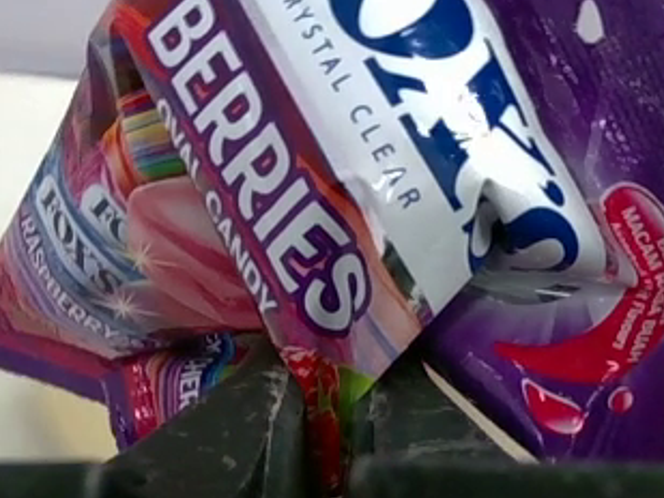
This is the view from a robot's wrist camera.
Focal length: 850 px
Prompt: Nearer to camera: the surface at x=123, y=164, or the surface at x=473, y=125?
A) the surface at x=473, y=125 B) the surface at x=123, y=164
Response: A

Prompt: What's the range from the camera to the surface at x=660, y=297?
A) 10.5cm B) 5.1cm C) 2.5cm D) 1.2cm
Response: A

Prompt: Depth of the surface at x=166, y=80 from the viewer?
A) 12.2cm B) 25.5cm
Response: A

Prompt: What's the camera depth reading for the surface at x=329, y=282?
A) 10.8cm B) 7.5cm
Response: A

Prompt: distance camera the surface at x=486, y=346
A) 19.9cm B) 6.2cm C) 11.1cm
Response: C

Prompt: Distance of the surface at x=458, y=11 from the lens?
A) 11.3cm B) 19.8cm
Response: A

